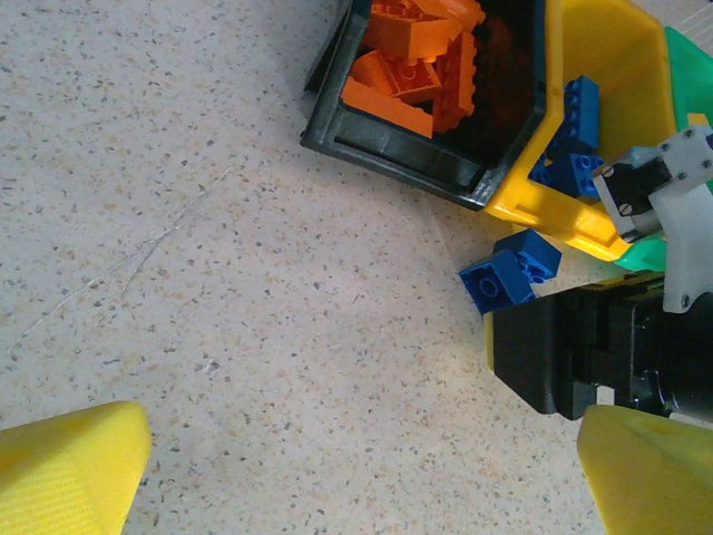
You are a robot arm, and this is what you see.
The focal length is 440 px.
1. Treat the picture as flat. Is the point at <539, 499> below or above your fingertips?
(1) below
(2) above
1
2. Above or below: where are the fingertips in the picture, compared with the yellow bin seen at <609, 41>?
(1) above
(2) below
2
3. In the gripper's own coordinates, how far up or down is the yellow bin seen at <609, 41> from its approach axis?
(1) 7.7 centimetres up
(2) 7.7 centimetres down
1
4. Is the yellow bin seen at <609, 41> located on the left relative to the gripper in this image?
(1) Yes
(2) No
2
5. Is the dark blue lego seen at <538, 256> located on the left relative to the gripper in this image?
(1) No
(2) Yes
1
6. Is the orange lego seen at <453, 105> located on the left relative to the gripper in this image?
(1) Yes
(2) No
2
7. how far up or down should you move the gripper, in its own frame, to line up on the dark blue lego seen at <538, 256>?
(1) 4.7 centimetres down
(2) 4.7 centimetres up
1
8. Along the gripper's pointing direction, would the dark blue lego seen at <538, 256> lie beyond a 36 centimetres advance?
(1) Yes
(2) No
2
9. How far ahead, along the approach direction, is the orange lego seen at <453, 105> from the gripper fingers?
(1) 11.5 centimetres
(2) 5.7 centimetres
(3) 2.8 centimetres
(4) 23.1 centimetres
4
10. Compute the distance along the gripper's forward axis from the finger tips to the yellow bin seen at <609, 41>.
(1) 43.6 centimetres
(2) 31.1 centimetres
2
